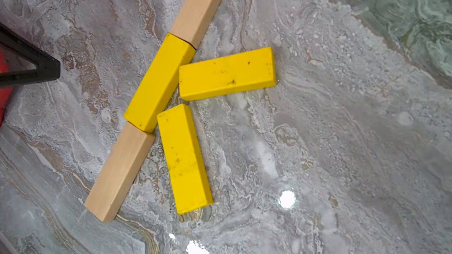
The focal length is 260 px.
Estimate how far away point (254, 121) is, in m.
0.23
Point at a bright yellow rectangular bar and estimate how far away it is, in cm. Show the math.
Location: (243, 71)
Edge pixels: (179, 84), (273, 65)
Size in the image = √((273 − 179)² + (84 − 65)²) = 96 px
Physical size ≈ 9.0 cm
Depth = focal length × physical size / size in the image = 260 × 9.0 / 96 = 24.4 cm
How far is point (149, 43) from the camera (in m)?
0.28
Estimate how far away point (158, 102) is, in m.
0.25
